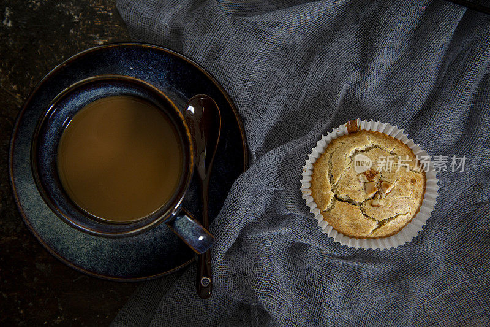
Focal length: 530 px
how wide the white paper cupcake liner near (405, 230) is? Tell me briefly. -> The white paper cupcake liner near (405, 230) measures 3.2 in across.
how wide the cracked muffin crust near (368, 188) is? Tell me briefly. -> The cracked muffin crust near (368, 188) measures 2.8 in across.
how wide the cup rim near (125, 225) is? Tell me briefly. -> The cup rim near (125, 225) measures 3.7 in across.
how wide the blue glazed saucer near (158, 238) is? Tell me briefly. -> The blue glazed saucer near (158, 238) measures 5.8 in across.
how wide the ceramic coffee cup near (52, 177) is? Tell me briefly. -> The ceramic coffee cup near (52, 177) measures 3.6 in across.
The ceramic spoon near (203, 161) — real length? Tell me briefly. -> The longest measurement of the ceramic spoon near (203, 161) is around 4.9 in.
